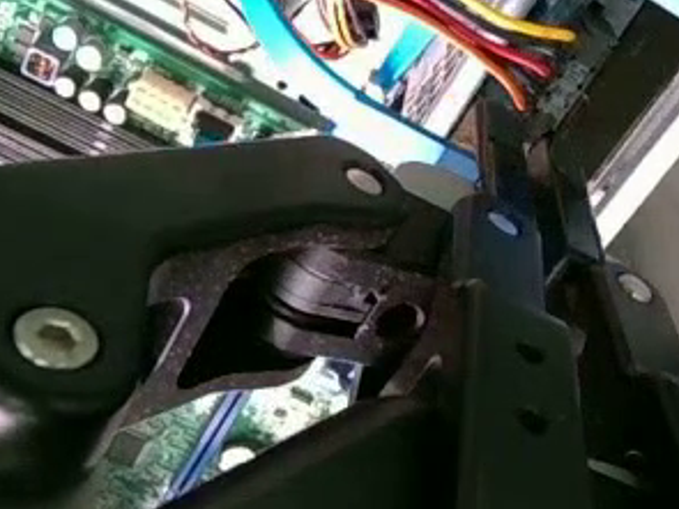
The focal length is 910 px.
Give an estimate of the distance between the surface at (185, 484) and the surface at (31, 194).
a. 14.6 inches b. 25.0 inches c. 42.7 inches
a.

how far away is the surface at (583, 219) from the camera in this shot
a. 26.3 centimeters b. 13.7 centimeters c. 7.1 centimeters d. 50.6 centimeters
b.

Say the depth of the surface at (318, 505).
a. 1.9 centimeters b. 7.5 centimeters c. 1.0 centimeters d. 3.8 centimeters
b.

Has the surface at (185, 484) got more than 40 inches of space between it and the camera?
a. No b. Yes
a.

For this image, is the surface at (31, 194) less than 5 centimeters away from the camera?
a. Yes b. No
b.

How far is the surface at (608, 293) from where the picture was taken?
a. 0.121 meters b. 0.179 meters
a.

